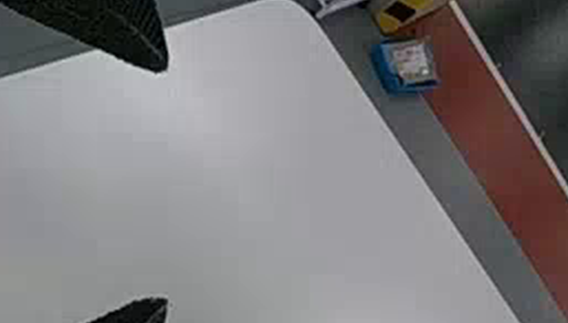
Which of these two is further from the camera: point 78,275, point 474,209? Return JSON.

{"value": "point 474,209"}

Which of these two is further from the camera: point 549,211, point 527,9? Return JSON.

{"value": "point 527,9"}

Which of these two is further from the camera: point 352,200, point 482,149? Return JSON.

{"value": "point 482,149"}

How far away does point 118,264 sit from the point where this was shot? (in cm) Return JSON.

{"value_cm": 27}

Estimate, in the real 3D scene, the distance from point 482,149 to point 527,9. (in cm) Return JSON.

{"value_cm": 206}

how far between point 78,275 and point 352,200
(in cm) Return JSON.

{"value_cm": 21}

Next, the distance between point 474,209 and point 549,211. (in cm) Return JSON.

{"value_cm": 82}

